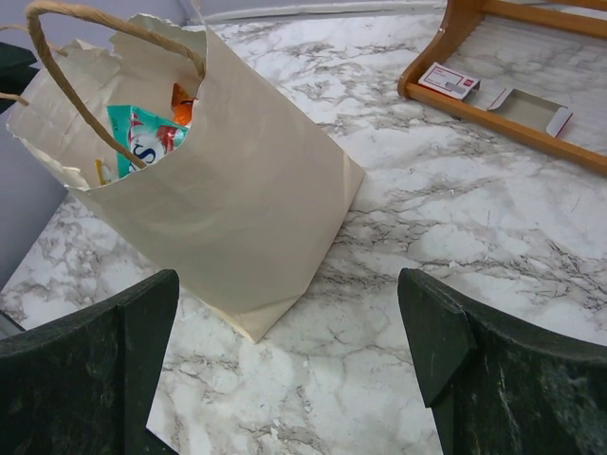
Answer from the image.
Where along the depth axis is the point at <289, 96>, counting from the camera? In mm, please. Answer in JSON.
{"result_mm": 617}
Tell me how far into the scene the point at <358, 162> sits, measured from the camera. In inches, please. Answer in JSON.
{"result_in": 19.9}
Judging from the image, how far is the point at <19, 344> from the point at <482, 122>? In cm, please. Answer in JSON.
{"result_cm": 48.3}
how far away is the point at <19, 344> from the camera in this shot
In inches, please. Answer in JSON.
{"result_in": 3.0}
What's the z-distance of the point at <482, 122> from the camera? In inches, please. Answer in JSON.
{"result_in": 17.5}
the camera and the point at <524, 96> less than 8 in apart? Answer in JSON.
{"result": false}
